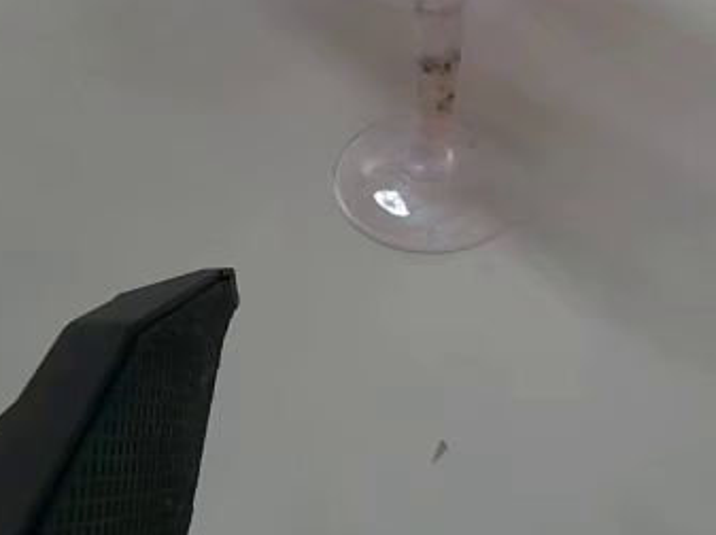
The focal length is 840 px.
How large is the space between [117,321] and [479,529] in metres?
0.152

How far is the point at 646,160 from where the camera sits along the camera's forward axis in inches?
11.71

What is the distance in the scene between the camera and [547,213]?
281 mm

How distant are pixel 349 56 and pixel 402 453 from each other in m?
0.177

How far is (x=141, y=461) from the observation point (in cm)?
7.5

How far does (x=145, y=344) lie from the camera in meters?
0.078

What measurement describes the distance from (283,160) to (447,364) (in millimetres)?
102

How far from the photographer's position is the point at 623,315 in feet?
0.831

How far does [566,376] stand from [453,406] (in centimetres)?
3.5

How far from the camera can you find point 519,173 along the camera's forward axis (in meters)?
0.294

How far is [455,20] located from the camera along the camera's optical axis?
237 mm

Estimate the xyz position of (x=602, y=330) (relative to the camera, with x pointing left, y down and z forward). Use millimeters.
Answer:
(-75, 19, 250)

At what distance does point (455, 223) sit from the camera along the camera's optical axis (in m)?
0.279

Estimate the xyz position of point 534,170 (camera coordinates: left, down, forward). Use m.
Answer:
(-0.064, -0.035, 0.294)

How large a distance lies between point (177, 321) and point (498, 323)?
17.8cm

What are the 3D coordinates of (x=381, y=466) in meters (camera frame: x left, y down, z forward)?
(-0.007, 0.052, 0.223)

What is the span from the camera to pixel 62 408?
0.069 m

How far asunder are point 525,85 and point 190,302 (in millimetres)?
260
